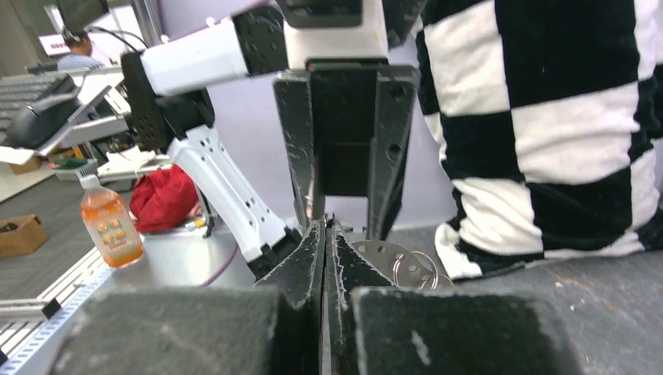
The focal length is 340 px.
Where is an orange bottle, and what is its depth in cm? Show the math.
Location: (111, 230)
Edges: (87, 176), (127, 263)
Apparent size = sqrt((127 - 87)**2 + (263 - 176)**2) = 96 px
Physical size ~ 20.1 cm
Depth = focal length * physical size / apparent size = 340 * 20.1 / 96 = 71.2 cm
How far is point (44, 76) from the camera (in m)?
0.537
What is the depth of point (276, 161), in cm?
78.3
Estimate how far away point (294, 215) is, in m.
0.848
